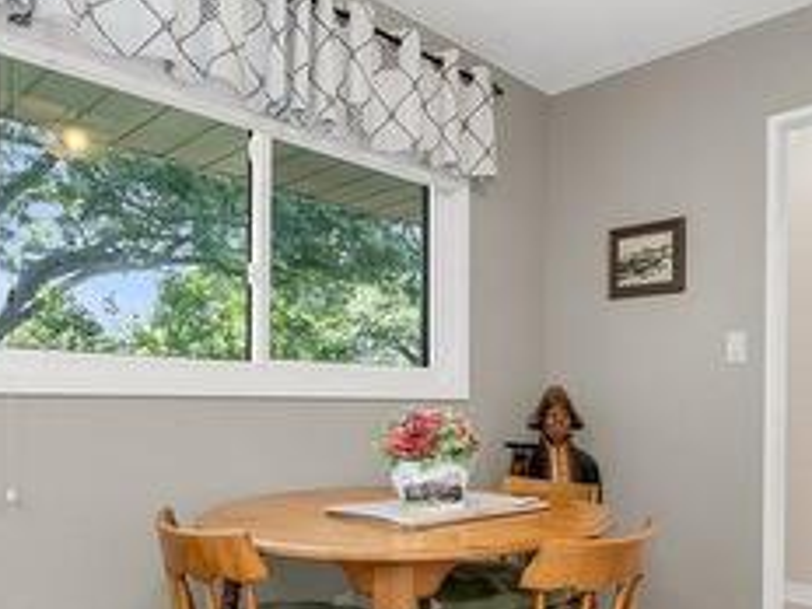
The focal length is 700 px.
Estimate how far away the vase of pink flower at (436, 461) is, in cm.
183.8
